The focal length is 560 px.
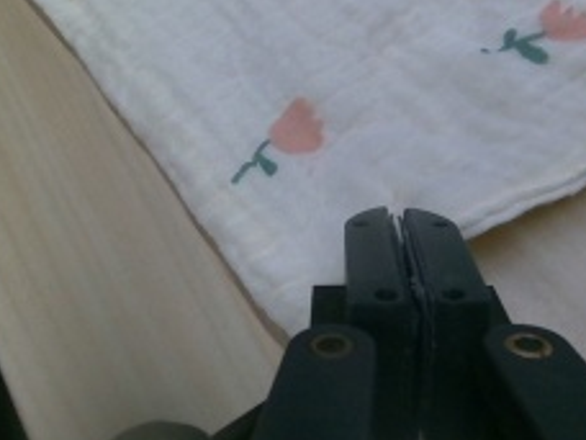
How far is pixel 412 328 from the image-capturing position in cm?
7.7

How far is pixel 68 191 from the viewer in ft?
0.507

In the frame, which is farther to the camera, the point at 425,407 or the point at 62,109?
the point at 62,109

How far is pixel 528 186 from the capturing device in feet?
0.401

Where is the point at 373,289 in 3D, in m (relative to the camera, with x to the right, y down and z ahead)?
(0.012, 0.010, 0.079)

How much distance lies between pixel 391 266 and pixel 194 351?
0.060 m

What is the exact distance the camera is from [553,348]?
0.218 feet

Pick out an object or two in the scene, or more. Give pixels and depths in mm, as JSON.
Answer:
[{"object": "cloth", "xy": [420, 55], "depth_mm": 139}]

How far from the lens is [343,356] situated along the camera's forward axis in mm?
68

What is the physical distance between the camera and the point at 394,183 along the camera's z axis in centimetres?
11.6

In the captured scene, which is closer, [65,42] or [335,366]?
[335,366]

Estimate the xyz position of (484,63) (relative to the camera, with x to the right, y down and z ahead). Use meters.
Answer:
(0.047, -0.038, 0.133)

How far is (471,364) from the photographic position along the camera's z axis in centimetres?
7.4

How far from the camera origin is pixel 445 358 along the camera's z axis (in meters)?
0.075

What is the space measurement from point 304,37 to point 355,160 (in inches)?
2.01

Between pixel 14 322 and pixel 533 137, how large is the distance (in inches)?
5.19

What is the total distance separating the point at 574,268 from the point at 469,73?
52 millimetres

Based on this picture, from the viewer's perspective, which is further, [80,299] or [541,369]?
[80,299]
